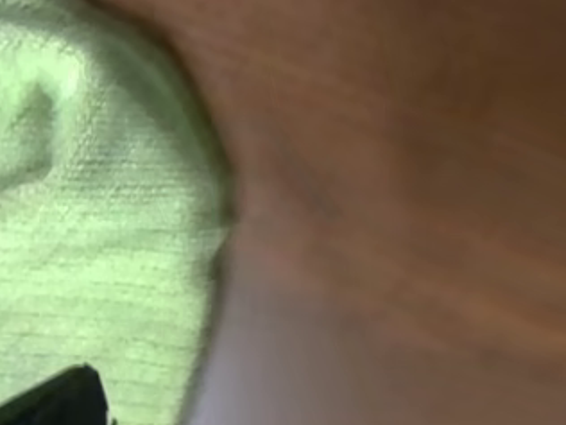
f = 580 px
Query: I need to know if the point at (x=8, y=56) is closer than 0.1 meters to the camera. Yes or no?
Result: No.
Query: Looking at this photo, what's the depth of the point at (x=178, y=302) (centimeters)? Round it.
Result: 23 centimeters.
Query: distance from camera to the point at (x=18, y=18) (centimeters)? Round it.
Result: 22 centimeters.
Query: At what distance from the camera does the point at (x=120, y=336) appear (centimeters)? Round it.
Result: 23 centimeters.
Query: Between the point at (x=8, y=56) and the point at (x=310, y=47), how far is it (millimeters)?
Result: 109 millimeters.
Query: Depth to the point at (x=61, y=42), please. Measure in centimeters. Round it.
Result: 22 centimeters.
